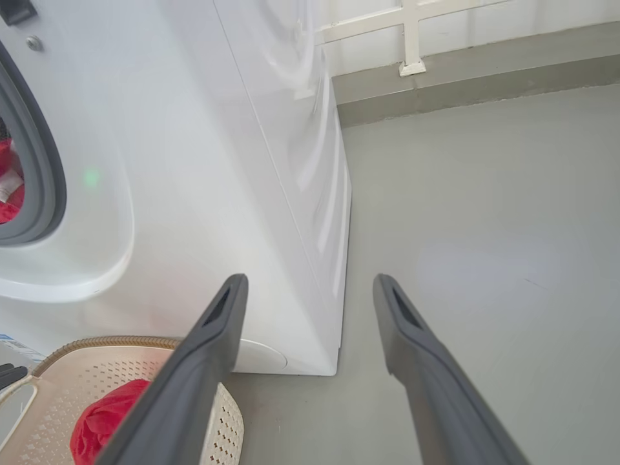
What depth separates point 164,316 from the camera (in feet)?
1.119

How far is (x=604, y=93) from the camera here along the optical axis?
30.71 inches

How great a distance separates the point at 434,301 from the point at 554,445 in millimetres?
216

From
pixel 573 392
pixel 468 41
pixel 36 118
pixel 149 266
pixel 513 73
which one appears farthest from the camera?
pixel 468 41

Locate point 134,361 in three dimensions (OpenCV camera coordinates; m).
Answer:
(-0.244, 0.180, 0.415)

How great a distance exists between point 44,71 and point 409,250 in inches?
20.77

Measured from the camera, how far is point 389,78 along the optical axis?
3.291 feet

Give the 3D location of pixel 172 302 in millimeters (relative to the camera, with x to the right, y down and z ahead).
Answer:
(-143, 73, 318)

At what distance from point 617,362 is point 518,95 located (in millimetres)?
748

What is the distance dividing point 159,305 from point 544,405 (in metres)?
0.444

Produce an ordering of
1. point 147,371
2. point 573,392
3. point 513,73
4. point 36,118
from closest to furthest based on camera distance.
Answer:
point 36,118, point 573,392, point 147,371, point 513,73

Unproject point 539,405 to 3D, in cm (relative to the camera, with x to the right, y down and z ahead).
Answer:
(26.3, 19.7, 34.6)

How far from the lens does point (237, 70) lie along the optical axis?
0.206 m

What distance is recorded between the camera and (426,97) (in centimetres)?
91.5

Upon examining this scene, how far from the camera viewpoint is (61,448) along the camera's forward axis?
0.386 m

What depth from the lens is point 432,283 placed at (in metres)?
0.506

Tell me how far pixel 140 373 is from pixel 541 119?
981 mm

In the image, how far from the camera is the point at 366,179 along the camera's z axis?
2.518ft

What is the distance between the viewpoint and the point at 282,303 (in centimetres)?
29.1

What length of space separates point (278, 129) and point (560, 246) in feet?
1.601

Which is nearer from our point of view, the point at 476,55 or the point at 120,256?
the point at 120,256

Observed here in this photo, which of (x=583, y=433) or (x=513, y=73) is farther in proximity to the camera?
(x=513, y=73)
